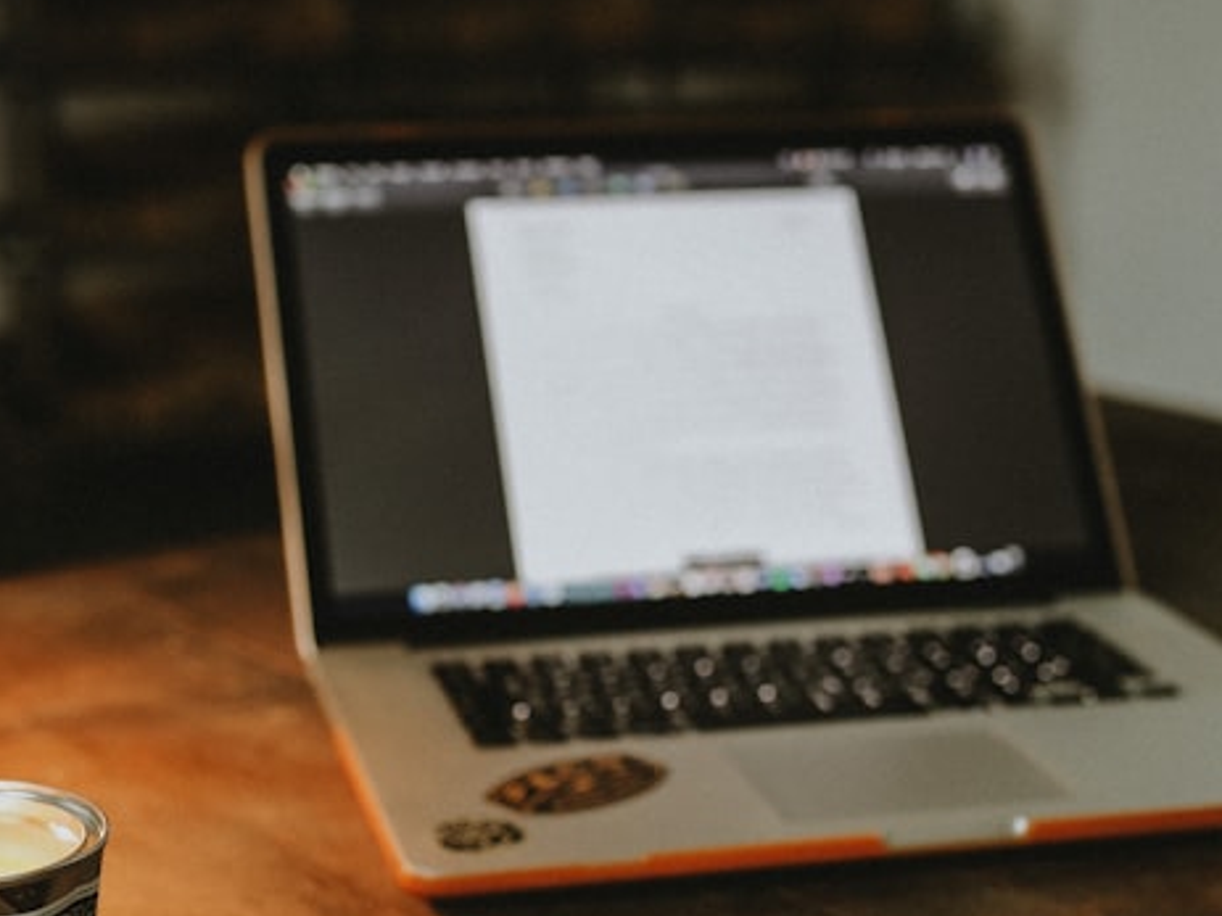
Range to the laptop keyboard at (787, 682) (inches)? 39.1 inches.
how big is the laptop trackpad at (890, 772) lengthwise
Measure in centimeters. 10.2 centimeters.
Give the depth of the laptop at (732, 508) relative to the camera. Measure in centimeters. 107.3 centimeters.
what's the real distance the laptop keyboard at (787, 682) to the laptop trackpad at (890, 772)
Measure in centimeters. 6.8 centimeters.
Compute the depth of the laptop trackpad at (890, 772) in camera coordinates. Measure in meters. 0.937 meters.
